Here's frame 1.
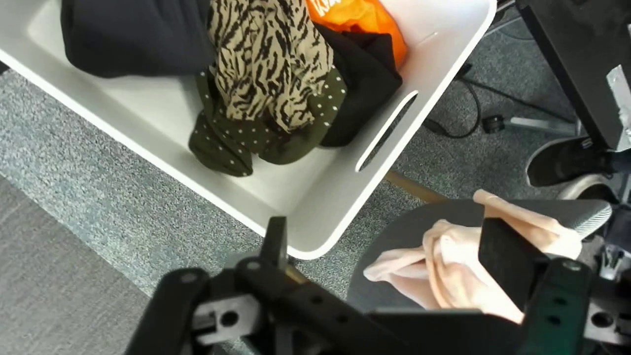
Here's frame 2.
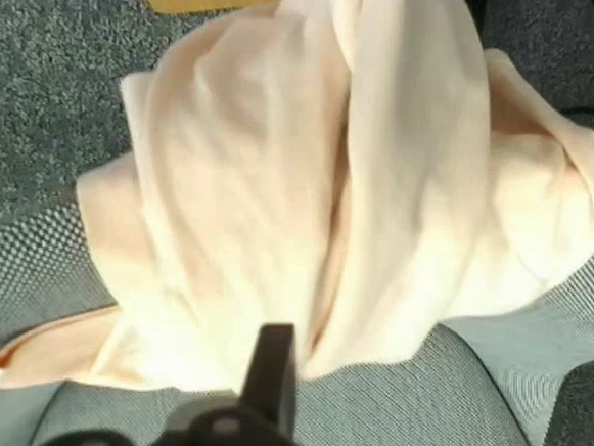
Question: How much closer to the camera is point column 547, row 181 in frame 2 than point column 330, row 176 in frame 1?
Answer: 5.6 inches

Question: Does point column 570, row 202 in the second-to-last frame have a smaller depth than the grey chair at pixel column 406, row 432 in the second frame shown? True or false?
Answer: true

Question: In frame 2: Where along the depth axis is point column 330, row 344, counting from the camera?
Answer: 10.4 inches

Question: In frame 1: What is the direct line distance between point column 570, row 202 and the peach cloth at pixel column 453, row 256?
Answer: 7.3 inches

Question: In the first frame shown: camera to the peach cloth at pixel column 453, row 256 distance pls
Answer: 14.8 inches

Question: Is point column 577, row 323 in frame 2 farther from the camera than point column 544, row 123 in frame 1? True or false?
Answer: false

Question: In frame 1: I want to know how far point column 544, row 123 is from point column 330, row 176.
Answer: 43.8 inches

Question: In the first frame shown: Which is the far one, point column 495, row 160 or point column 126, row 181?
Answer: point column 495, row 160

